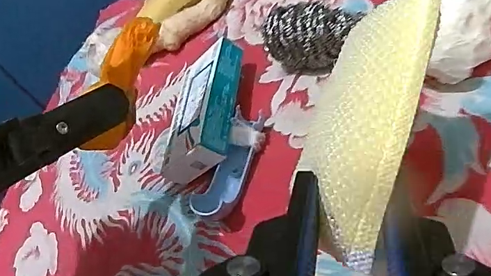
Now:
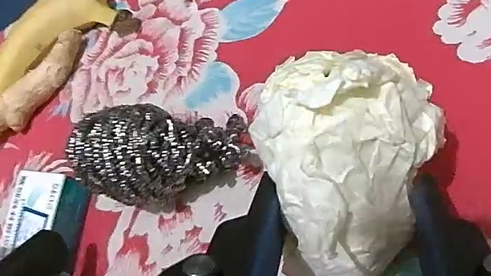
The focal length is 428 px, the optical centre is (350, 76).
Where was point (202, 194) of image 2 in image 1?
hidden
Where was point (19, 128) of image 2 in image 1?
[173, 48]
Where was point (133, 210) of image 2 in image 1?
[293, 77]
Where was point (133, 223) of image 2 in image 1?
[294, 84]
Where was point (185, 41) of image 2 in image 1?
out of view
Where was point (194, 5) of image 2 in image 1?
out of view
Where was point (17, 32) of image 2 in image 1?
out of view
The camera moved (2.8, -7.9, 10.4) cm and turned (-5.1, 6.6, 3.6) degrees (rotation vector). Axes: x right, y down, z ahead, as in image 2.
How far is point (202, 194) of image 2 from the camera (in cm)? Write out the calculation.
Same point in image 1: hidden, so can't triangulate
Depth ≈ 16.0 cm
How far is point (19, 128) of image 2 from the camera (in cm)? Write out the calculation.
Same point in image 1: (173, 48)
Lens distortion: too large to triangulate
Depth ≈ 22.4 cm
